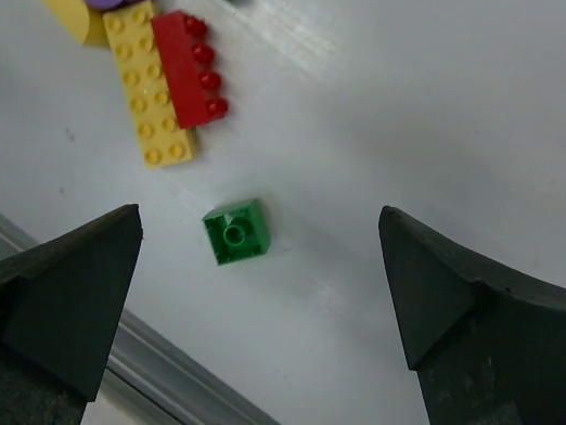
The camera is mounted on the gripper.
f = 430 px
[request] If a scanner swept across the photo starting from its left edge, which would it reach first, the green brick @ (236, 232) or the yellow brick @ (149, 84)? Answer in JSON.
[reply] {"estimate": "the yellow brick"}
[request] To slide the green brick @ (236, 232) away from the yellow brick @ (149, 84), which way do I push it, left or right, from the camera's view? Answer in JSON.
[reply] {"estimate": "right"}
